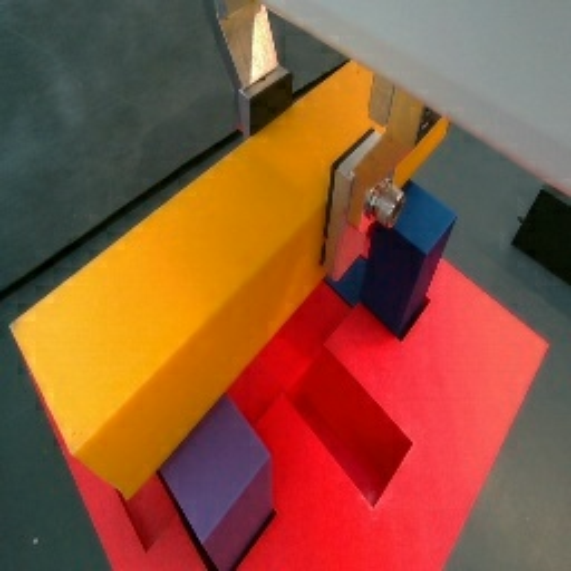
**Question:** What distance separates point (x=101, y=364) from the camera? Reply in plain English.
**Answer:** Roughly 0.087 metres.

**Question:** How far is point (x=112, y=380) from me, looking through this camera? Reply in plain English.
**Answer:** About 0.086 metres.

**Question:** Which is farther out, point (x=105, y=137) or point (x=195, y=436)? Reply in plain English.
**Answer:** Point (x=105, y=137), I'd say.

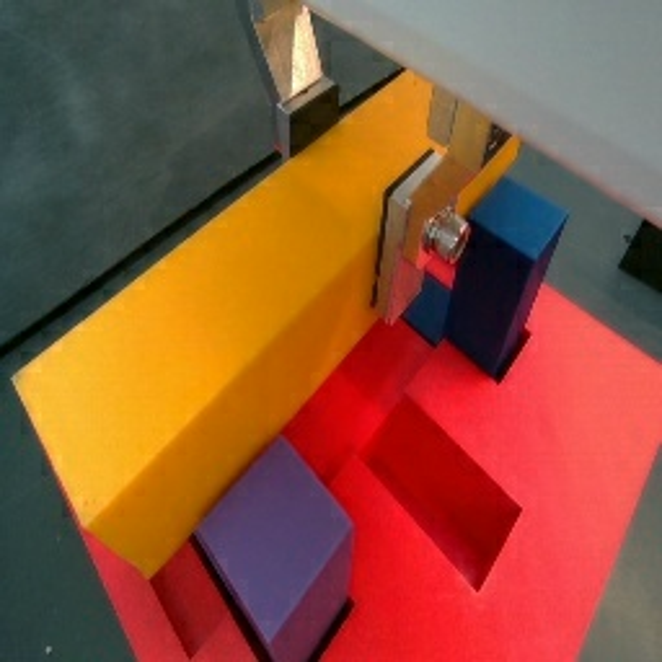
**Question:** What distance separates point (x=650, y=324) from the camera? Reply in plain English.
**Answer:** Roughly 0.278 metres.

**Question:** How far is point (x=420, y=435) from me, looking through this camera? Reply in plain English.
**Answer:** About 0.194 metres.

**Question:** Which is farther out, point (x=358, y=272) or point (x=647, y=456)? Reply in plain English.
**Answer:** Point (x=647, y=456), I'd say.

